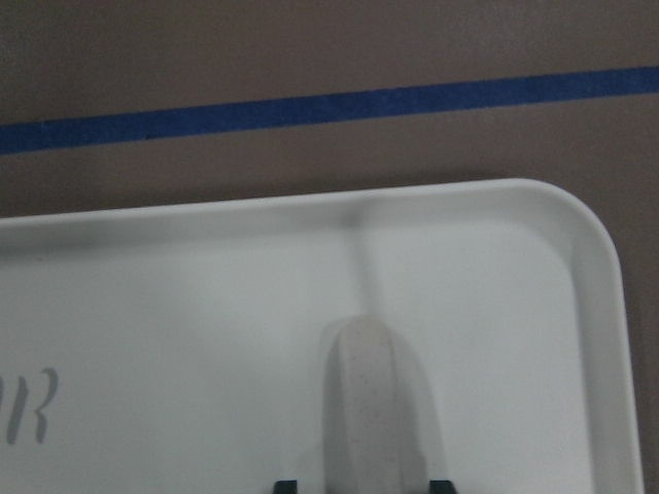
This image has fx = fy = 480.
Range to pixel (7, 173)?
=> Approximately 16.2cm
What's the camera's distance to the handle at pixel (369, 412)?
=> Approximately 15.9cm
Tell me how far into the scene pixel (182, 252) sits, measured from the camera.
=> Approximately 16.0cm
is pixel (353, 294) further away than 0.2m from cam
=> Nope
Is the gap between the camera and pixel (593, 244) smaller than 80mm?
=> Nope
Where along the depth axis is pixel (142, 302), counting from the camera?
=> Approximately 15.9cm
